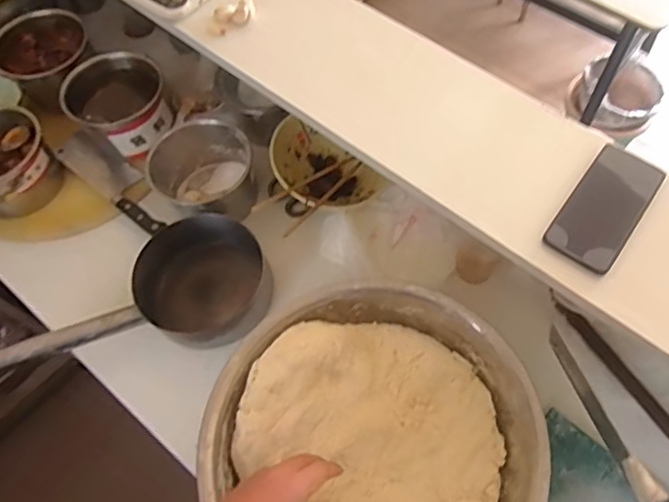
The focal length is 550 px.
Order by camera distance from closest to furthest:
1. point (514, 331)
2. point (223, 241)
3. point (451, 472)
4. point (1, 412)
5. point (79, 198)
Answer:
point (451, 472)
point (514, 331)
point (223, 241)
point (79, 198)
point (1, 412)

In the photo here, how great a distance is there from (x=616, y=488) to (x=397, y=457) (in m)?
0.277

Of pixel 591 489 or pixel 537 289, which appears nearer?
pixel 591 489

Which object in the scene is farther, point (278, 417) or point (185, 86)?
point (185, 86)

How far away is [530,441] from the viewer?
0.619 metres

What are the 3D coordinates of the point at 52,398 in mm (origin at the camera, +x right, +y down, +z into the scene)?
(-692, 365, 1476)

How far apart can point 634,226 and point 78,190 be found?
83.8cm

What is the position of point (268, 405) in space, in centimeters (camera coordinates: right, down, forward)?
(-7.3, 18.0, 66.6)

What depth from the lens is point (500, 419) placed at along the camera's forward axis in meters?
0.686

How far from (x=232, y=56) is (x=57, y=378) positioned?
1.018 m

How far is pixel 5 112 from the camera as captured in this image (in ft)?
2.926

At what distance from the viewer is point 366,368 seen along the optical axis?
27.46 inches

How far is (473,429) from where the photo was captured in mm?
672

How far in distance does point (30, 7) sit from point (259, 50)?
1.565 ft

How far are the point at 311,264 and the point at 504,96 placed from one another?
1.243 feet

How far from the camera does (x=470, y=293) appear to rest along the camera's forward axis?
0.797 meters

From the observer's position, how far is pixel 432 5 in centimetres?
198.5

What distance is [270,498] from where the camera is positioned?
494 mm

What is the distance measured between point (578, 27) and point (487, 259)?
152.9 centimetres

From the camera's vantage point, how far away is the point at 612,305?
544 millimetres

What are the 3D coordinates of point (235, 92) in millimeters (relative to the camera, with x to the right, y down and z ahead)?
(-157, -259, 923)

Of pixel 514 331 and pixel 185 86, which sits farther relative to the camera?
pixel 185 86

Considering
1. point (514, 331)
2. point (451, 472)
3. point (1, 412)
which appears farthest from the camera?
point (1, 412)
